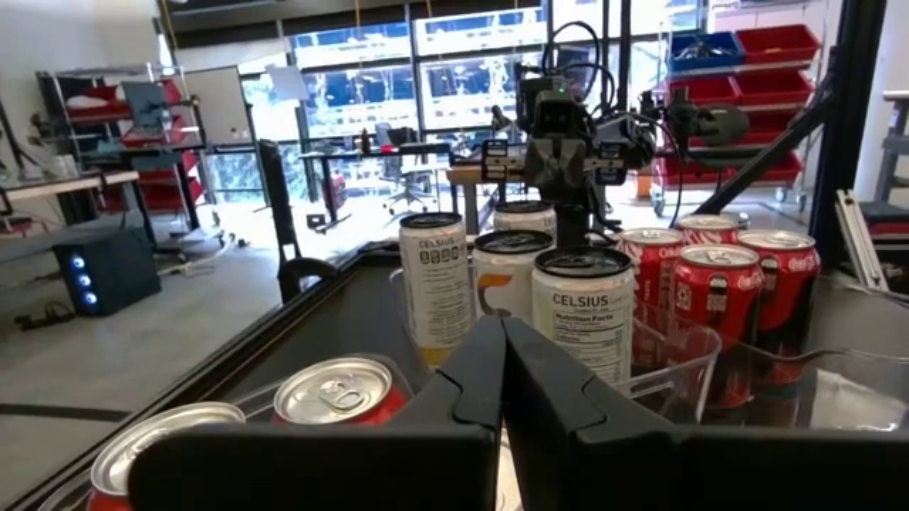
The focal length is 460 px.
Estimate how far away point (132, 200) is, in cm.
366.1
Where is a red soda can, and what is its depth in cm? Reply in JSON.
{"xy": [343, 391], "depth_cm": 24.3}
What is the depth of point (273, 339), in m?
0.573
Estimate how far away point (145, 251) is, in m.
3.251
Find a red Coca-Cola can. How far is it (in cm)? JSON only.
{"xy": [708, 229], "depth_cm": 43.1}
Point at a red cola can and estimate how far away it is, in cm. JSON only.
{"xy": [717, 278], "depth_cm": 35.3}
